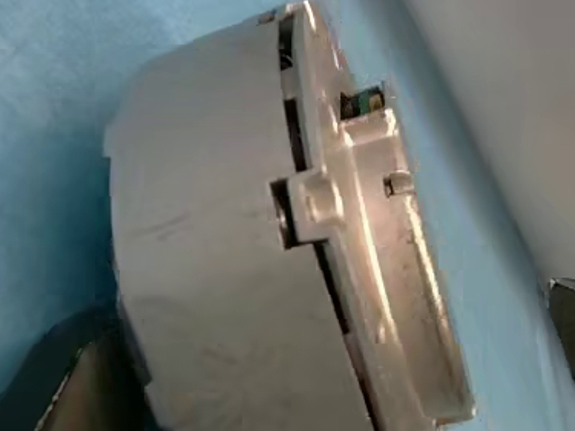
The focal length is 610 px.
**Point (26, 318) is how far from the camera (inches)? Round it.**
4 inches

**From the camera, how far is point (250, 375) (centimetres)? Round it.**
8 centimetres

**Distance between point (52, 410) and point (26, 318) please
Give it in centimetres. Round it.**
3 centimetres

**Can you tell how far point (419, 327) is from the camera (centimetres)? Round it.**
9 centimetres

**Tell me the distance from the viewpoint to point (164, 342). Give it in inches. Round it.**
3 inches

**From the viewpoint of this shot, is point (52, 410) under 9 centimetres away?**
Yep

